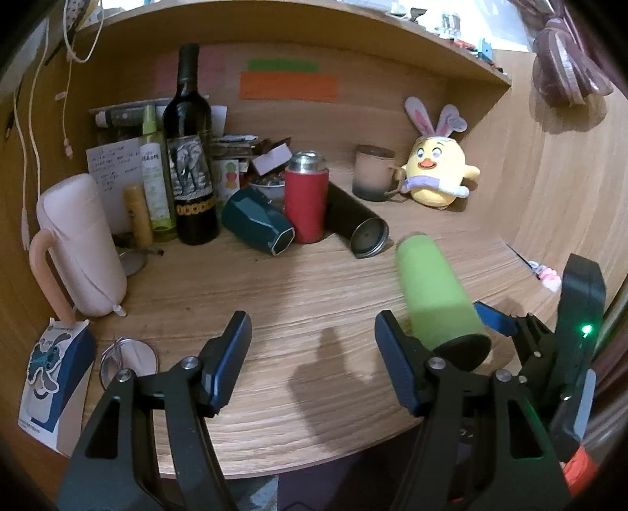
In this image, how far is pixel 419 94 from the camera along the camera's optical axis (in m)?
0.481

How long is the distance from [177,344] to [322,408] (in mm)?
146

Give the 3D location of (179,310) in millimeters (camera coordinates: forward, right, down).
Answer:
(231, -147, 61)

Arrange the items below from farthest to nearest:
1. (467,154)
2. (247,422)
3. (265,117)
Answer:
(467,154) → (265,117) → (247,422)

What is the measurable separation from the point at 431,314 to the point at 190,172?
1.049 feet

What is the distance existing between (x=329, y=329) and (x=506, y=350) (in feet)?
0.706

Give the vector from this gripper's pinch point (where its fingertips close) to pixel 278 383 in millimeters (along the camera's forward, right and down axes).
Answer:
(47, -29, 70)

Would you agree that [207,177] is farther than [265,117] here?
No

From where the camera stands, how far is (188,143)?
0.254 meters

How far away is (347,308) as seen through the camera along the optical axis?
0.255 metres

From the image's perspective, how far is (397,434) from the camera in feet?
0.465

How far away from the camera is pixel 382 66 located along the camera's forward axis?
0.422m

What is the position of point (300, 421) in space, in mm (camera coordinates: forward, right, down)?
(150, -10, 125)

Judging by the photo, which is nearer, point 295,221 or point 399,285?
point 399,285

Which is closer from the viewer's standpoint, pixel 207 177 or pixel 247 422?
pixel 247 422

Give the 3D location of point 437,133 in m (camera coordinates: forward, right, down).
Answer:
(0.494, 0.311, -0.306)

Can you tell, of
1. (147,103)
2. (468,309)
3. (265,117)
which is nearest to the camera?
(468,309)

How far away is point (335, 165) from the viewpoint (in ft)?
1.787

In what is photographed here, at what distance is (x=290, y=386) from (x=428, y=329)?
122mm

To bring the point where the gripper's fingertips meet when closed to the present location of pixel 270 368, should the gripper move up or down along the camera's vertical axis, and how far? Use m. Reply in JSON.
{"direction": "down", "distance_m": 0.063}

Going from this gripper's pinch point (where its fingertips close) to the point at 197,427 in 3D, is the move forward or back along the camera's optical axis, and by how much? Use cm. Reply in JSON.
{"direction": "back", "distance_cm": 8.4}

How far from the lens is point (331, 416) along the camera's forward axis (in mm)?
155

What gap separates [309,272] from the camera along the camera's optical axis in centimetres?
30.5

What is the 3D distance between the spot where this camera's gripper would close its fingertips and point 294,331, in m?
0.104

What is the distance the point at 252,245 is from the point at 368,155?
0.311 metres

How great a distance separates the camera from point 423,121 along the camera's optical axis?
49.5 centimetres

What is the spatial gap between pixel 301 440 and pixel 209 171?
32.8 cm
